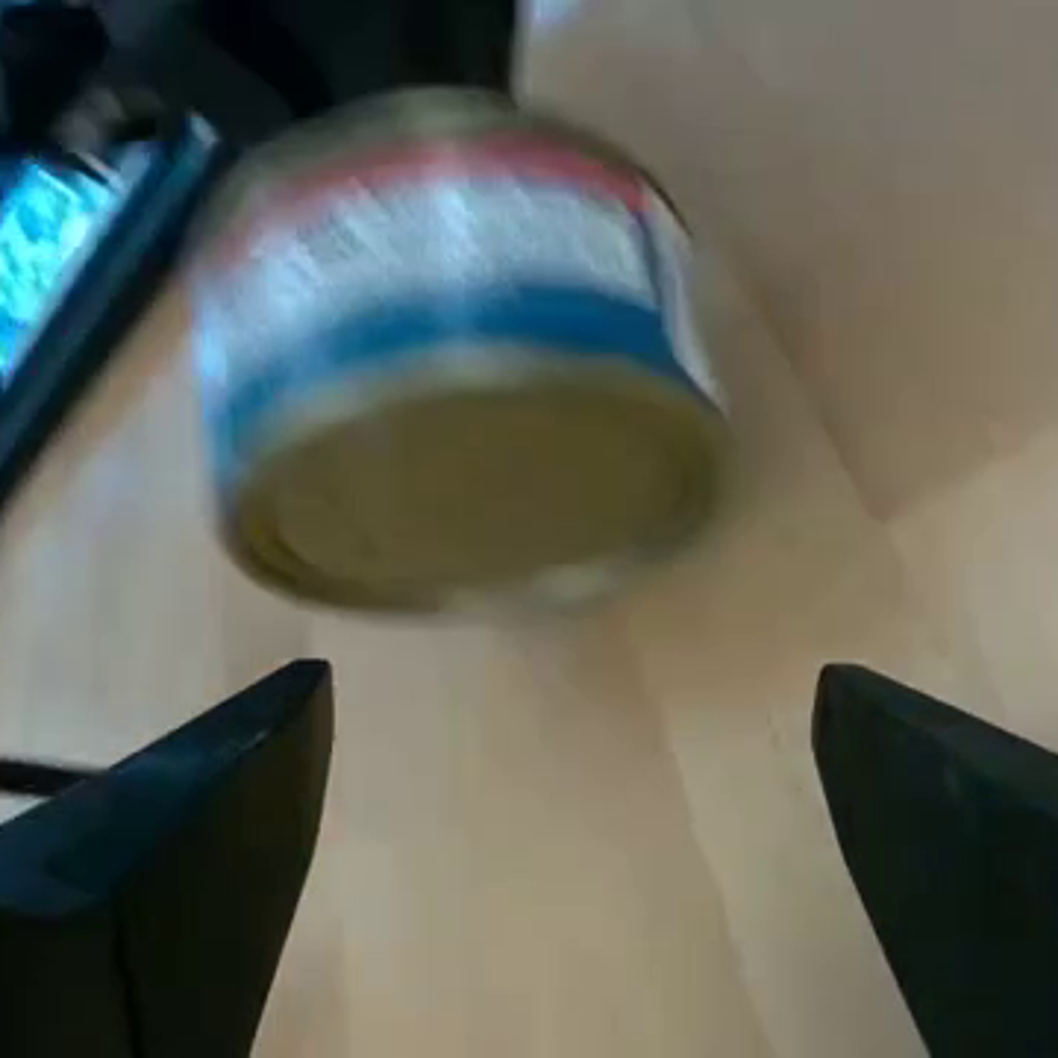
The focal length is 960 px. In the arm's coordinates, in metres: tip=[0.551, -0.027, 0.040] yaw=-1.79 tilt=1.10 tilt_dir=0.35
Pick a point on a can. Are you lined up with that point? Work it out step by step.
Can: at (462, 395)
Spot straight below the gripper: (806, 778)
Gap right in the picture ≈ 0.001 m
Gap up in the picture ≈ 0.034 m
Picture right, in the arm's axes = (cos(yaw), sin(yaw)) = (cos(-1.79), sin(-1.79)) = (-0.217, -0.976)
Picture up, in the arm's axes = (-sin(yaw), cos(yaw)) = (0.976, -0.217)
Move = gap right · picture right + gap up · picture up = 0.001 · (-0.217, -0.976) + 0.034 · (0.976, -0.217) = (0.033, -0.008) m
Target = tip + move = (0.551, -0.027) + (0.033, -0.008) = (0.584, -0.035) m
Length of the move = √(0.033² + (-0.008)²) = 0.034 m
Lined up (within 0.02 m)? 0.034 ≥ 0.02, so no
